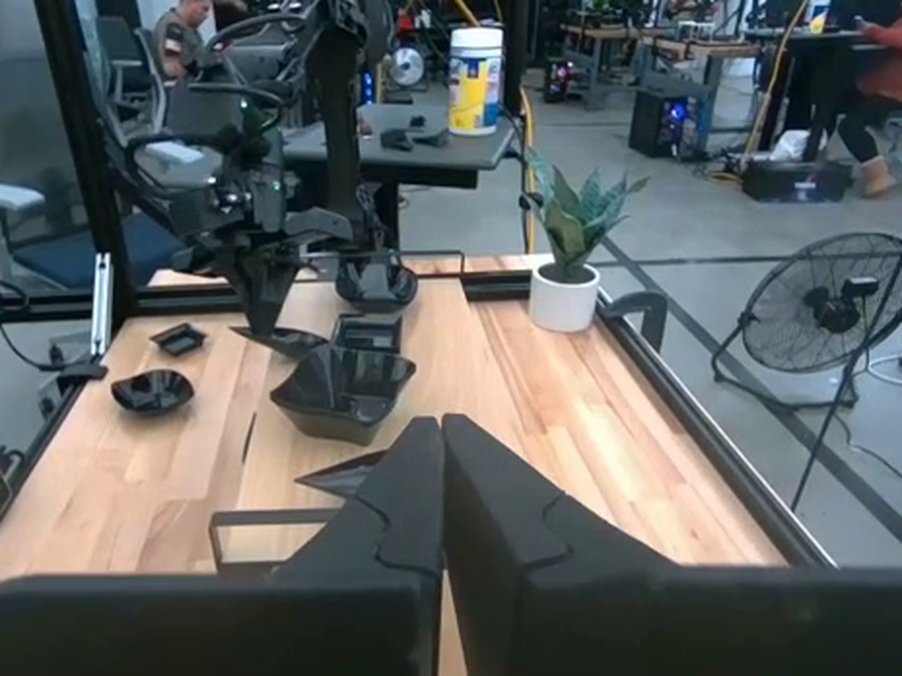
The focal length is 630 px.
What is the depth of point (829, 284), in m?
2.024
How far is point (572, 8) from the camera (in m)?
5.809
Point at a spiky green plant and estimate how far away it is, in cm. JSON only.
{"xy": [578, 216], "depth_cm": 82.7}
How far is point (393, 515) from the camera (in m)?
0.069
